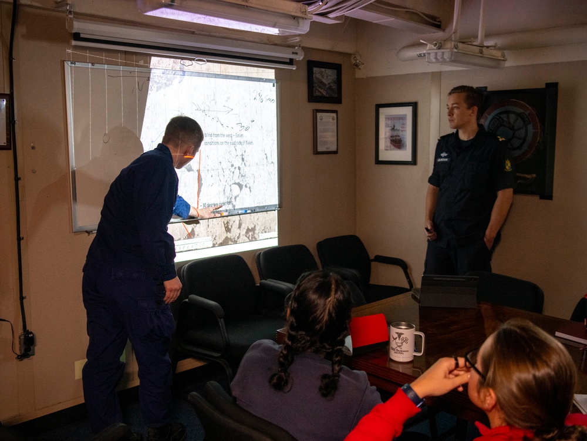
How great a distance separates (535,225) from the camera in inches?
148

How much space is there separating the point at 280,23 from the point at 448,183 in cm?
182

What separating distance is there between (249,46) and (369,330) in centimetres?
225

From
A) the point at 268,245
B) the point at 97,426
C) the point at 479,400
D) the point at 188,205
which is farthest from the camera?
the point at 268,245

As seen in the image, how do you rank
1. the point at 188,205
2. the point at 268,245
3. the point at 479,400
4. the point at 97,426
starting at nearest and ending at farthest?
the point at 479,400, the point at 97,426, the point at 188,205, the point at 268,245

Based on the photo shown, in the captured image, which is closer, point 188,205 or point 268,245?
point 188,205

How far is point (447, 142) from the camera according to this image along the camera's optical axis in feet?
12.6

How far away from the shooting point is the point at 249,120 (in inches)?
154

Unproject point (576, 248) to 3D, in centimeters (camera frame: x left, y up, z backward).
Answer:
(-185, -18, -360)

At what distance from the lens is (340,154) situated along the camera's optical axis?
15.3ft

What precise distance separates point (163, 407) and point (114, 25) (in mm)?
2071

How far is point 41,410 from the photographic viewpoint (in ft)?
10.3

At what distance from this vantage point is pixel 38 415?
10.3 ft

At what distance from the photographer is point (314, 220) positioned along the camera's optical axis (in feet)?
14.7

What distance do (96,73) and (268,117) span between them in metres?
1.30

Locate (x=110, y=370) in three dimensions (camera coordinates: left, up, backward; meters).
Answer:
(0.96, -0.79, -2.91)

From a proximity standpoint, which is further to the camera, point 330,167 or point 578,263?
point 330,167

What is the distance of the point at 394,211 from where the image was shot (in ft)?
15.2

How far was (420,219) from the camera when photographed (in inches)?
175

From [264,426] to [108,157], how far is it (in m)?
2.32

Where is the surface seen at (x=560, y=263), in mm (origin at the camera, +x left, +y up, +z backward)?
(-1779, -290, -3680)

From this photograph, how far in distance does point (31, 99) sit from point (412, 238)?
296 cm

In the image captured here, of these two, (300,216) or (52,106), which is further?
(300,216)
